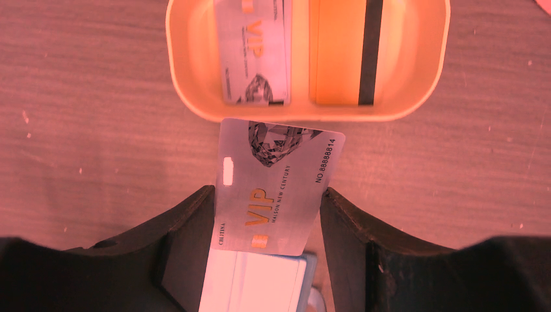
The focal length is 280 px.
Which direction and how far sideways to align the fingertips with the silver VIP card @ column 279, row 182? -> right 0.7 cm
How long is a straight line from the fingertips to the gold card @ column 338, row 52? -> 14.1 cm
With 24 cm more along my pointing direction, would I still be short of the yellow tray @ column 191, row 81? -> no
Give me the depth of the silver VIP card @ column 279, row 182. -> 13.6 cm
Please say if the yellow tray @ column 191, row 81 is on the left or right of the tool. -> left
